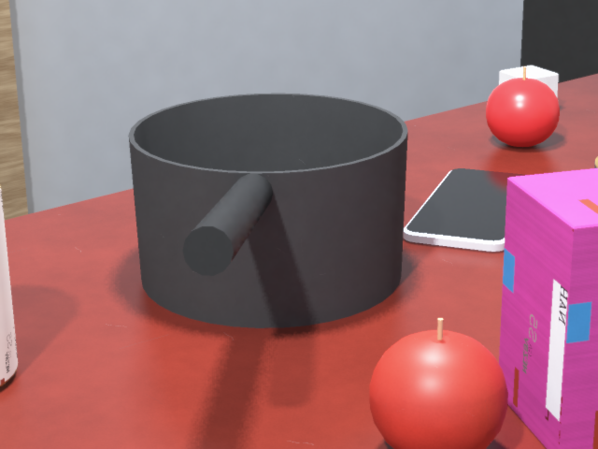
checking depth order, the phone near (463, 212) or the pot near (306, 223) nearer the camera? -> the pot
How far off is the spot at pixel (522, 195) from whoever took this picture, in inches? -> 25 in
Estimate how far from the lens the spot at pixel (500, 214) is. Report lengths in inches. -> 36 in
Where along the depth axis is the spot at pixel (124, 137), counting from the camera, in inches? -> 123 in
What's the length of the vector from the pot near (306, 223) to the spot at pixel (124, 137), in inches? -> 96 in
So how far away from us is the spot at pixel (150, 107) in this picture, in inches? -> 123 in
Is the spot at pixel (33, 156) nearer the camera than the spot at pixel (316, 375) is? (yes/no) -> no
